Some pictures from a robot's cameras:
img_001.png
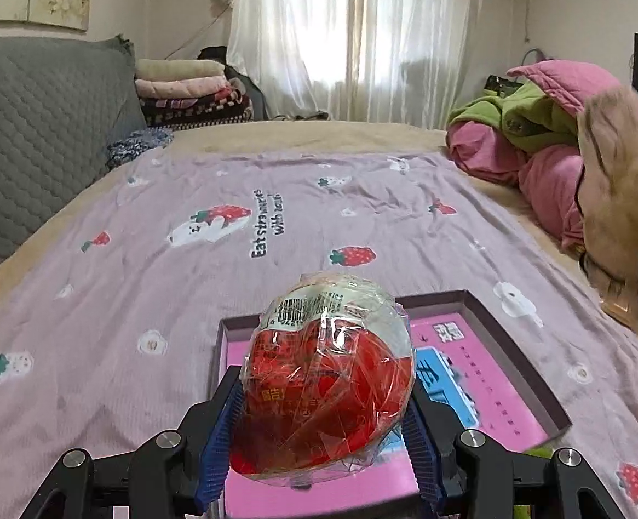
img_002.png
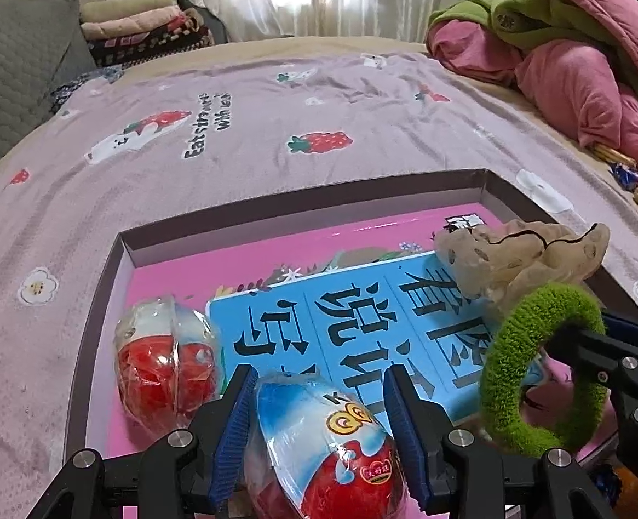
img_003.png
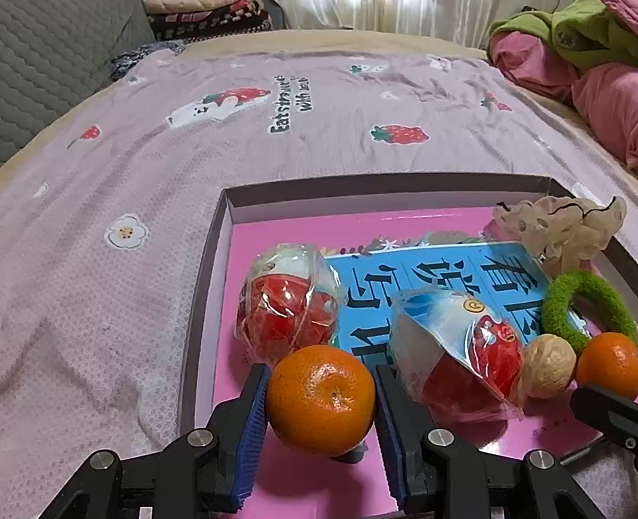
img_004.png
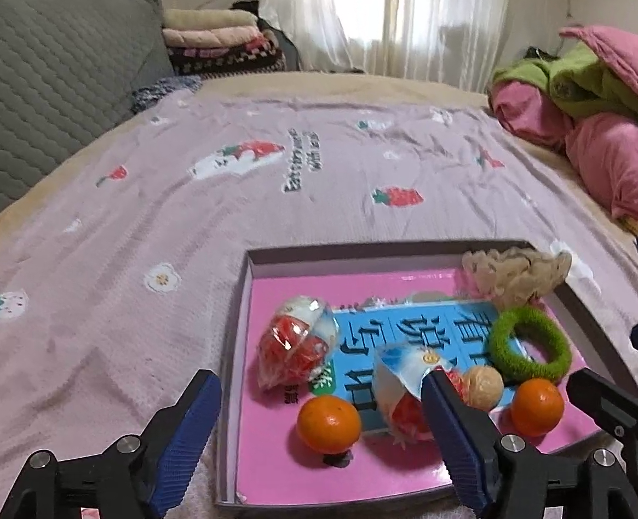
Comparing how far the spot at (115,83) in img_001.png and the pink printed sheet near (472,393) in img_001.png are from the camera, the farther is the spot at (115,83) in img_001.png.
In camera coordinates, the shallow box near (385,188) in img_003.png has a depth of 26.5 cm.
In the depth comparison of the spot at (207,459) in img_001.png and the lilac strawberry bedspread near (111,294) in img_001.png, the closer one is the spot at (207,459) in img_001.png.
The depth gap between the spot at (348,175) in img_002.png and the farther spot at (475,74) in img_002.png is 40.4 cm.
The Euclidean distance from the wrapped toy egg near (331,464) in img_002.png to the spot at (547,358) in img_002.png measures 14.1 cm.
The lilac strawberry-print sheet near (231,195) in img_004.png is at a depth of 43.8 cm.
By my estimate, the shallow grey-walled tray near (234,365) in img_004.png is 21.9 cm from the camera.
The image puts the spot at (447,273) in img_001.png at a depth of 49.0 cm.
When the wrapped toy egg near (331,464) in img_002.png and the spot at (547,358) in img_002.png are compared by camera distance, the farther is the spot at (547,358) in img_002.png.
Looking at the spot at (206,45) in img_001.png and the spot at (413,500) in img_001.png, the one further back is the spot at (206,45) in img_001.png.
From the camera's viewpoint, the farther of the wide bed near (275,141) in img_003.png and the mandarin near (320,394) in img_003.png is the wide bed.
